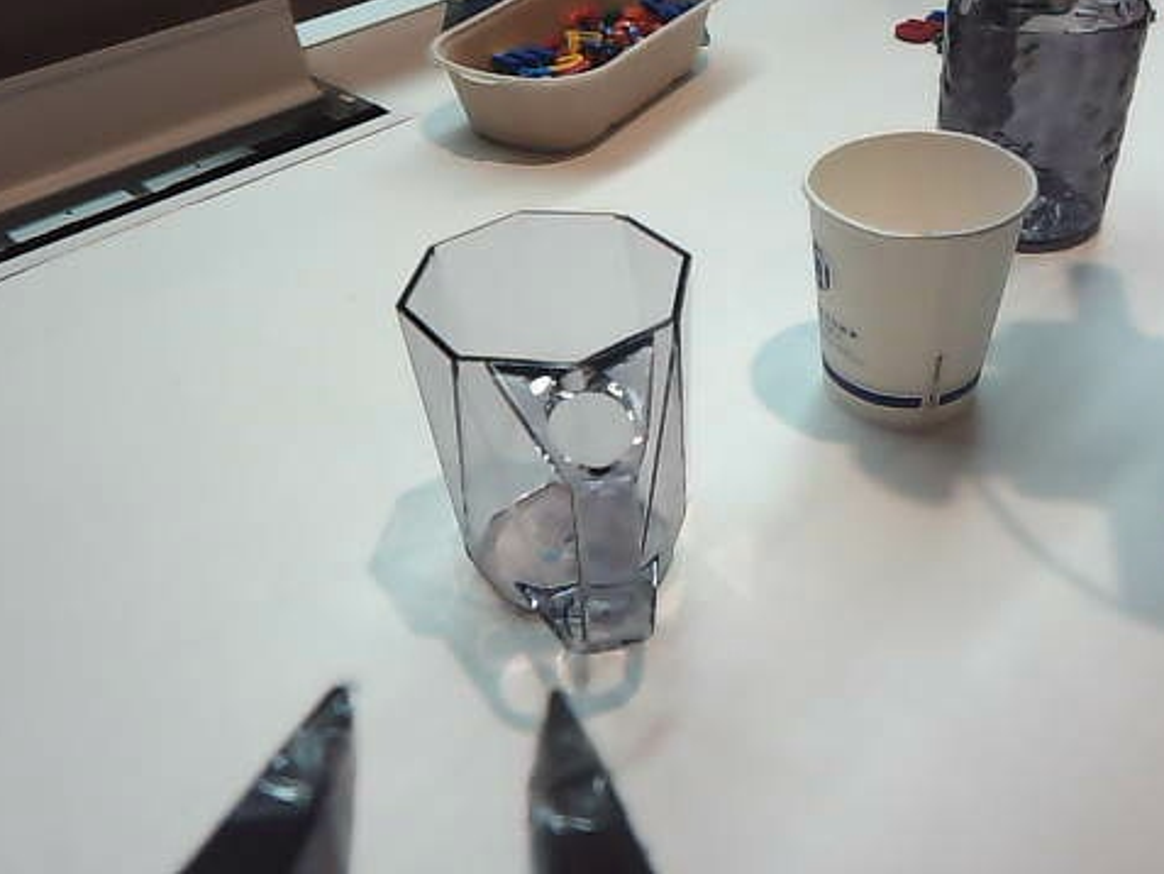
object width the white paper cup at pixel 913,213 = 6 cm
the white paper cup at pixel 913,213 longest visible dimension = 10 cm
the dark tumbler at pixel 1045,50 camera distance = 42 cm
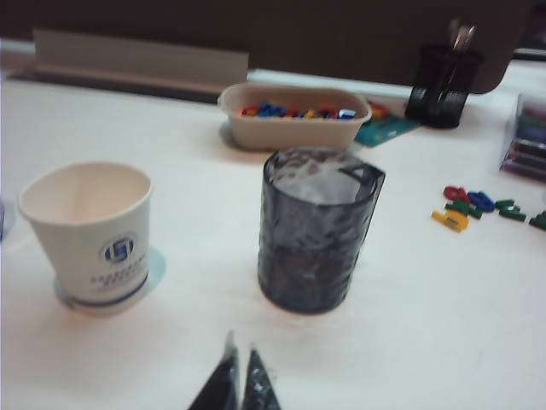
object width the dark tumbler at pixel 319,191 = 7 cm
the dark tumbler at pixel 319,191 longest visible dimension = 12 cm
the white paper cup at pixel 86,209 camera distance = 28 cm
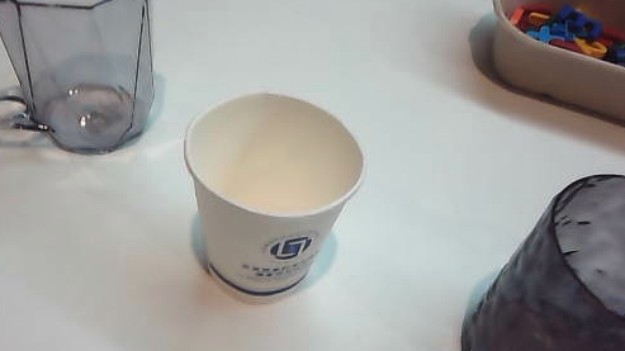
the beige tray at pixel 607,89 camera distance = 38 cm
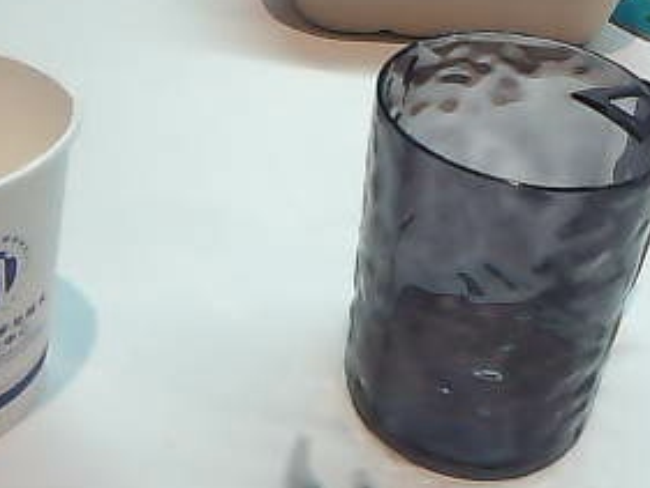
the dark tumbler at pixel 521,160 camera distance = 31 cm
